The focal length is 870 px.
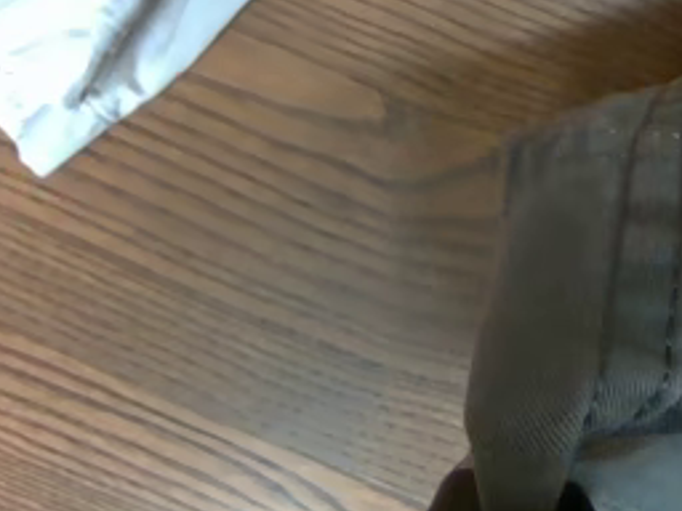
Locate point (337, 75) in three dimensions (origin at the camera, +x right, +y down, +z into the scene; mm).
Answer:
(-1, -56, 271)

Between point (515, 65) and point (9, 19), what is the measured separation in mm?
137

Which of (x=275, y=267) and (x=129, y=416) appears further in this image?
(x=129, y=416)

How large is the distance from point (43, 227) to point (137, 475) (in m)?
0.088

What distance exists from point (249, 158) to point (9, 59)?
73 mm

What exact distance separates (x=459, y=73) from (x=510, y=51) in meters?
0.017

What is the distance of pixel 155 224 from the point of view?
0.295 metres

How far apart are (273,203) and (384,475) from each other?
0.097m

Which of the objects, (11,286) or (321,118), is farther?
(11,286)

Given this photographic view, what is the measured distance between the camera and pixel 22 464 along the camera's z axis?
0.325 m

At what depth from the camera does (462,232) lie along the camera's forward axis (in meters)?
0.271

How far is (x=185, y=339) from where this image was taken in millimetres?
301

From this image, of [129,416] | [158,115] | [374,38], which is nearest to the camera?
[374,38]

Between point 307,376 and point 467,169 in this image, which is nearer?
point 467,169

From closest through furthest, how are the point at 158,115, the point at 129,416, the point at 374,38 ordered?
the point at 374,38, the point at 158,115, the point at 129,416

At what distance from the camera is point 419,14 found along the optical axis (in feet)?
0.855

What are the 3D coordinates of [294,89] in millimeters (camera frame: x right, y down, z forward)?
(-13, -52, 275)

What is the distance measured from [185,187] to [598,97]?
13.3 centimetres

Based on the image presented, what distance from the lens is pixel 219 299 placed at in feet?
0.969

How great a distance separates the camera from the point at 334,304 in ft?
0.939

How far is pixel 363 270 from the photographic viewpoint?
0.281m

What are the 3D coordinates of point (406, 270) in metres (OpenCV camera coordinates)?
(0.021, 0.005, 0.278)

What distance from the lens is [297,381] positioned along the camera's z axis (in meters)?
0.295
